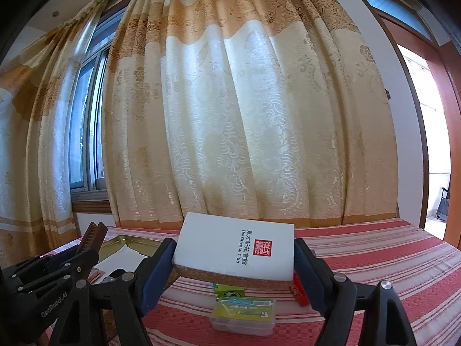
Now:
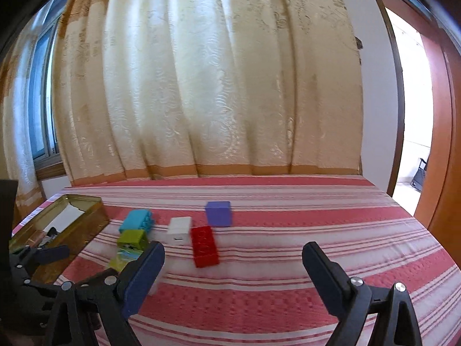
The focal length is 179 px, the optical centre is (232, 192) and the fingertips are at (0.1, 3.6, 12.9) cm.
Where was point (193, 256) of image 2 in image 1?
[295, 297]
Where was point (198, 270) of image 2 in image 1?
[302, 308]
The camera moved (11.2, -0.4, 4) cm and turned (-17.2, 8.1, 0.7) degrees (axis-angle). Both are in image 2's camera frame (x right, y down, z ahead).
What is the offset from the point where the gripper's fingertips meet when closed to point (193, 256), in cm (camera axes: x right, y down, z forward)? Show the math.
In image 1: (295, 297)
Lens distortion: too large to triangulate
Depth by eye ≈ 20.7 cm
Right of the camera ≈ -4.8 cm
Down from the camera ≈ 7.8 cm
Offset = (right, down, depth) - fingertips = (-4.8, 7.8, 20.7) - (0.1, 3.6, 12.9) = (-4.9, 4.2, 7.8) cm
Would the fingertips close on that exact spot? no
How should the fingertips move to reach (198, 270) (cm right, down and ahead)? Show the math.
In image 1: (302, 308)
Lens distortion: too large to triangulate
Depth by eye ≈ 21.0 cm
Right of the camera ≈ -4.4 cm
Down from the camera ≈ 9.9 cm
Offset = (right, down, depth) - fingertips = (-4.4, 9.9, 21.0) - (0.1, 3.6, 12.9) = (-4.5, 6.3, 8.1) cm
Would the fingertips close on that exact spot? no
